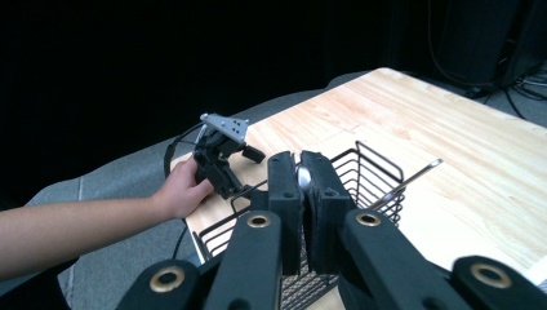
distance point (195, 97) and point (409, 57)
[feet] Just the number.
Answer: 4.1
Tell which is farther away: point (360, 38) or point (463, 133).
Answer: point (360, 38)
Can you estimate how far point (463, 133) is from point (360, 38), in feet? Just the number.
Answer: 4.0
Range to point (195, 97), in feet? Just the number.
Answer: 4.4
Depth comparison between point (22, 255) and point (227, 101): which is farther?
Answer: point (227, 101)
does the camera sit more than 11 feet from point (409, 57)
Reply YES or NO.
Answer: NO
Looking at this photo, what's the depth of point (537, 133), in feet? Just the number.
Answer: 1.5
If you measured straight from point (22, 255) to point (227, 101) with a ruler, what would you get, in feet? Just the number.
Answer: 3.7
